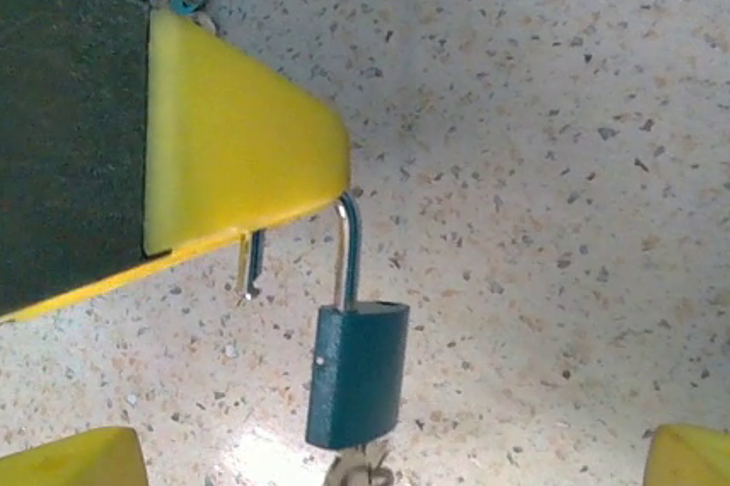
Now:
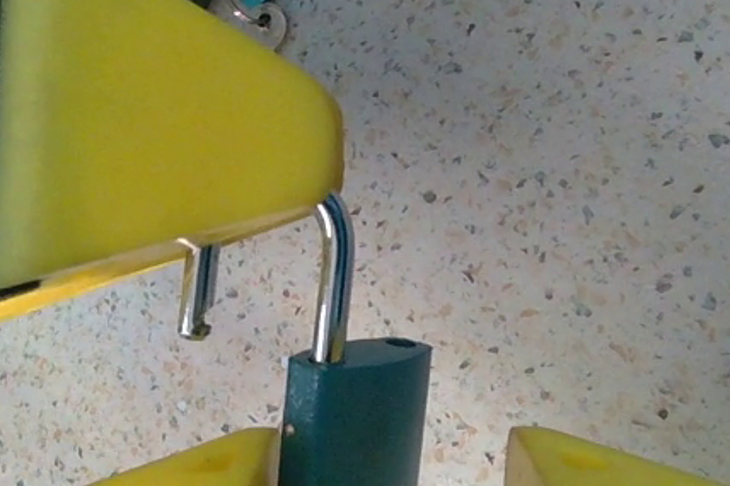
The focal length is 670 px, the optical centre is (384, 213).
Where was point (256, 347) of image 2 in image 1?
[201, 339]
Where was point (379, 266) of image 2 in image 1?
[313, 258]
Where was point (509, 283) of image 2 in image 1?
[430, 267]
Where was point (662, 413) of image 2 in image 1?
[566, 374]
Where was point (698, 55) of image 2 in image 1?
[587, 58]
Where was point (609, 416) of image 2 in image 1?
[521, 380]
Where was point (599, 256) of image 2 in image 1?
[509, 239]
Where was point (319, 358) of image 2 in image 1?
moved
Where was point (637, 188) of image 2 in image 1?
[539, 177]
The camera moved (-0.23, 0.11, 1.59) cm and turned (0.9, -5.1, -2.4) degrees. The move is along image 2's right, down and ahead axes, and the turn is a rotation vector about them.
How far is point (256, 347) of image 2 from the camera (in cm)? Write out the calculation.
In image 1: (201, 339)
Lens distortion: small
Without the rotation = (201, 339) rotated by (-0.9, 5.1, 2.4) degrees = (258, 341)
Disparity in y = 341 − 347 = -6 px, too small to triangulate
Depth by eye ≈ 19.7 cm
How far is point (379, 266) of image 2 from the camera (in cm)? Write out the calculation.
In image 1: (313, 258)
Lens distortion: small
Without the rotation = (313, 258) rotated by (-0.9, 5.1, 2.4) degrees = (371, 267)
Disparity in x = 371 − 379 = -8 px, too small to triangulate
Depth by eye ≈ 18.3 cm
